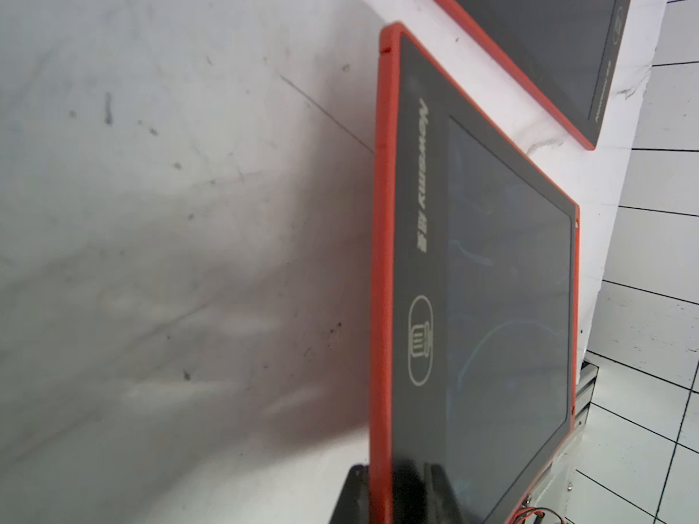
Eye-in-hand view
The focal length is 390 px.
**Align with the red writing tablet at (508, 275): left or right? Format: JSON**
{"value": "right"}

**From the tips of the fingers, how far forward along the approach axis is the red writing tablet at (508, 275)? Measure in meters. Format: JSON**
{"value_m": 0.067}

